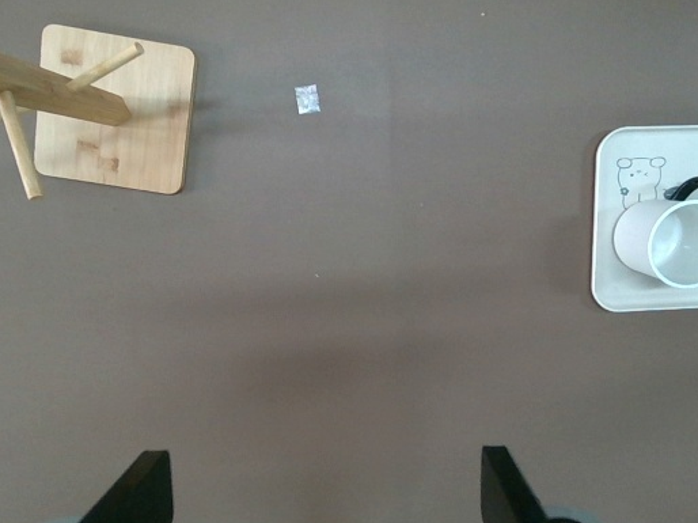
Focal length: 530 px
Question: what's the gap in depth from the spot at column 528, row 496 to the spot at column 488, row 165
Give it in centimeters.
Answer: 48.7

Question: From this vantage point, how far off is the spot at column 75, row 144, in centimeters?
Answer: 58.0

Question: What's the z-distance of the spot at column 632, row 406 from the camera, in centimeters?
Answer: 66.0

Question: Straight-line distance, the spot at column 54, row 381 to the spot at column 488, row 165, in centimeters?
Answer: 57.3

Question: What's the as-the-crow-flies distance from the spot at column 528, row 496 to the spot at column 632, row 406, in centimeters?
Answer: 64.3

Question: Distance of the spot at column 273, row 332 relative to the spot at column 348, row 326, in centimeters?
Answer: 8.9

